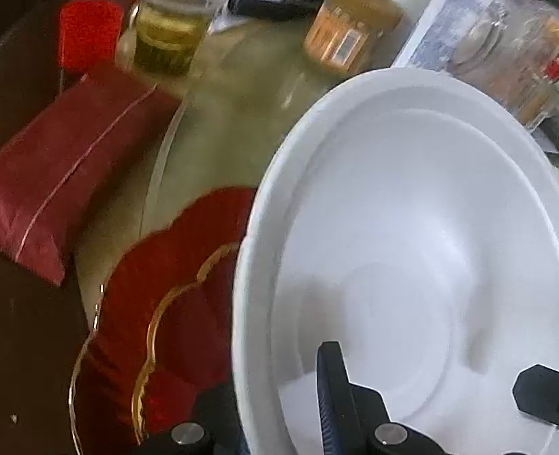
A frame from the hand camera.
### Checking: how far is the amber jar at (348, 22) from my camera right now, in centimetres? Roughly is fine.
33

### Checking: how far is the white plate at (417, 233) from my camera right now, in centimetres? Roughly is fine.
15

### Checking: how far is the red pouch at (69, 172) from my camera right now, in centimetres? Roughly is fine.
22

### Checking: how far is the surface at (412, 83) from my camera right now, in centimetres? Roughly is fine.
12

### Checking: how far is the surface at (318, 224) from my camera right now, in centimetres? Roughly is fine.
13

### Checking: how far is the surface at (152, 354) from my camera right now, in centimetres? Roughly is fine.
14

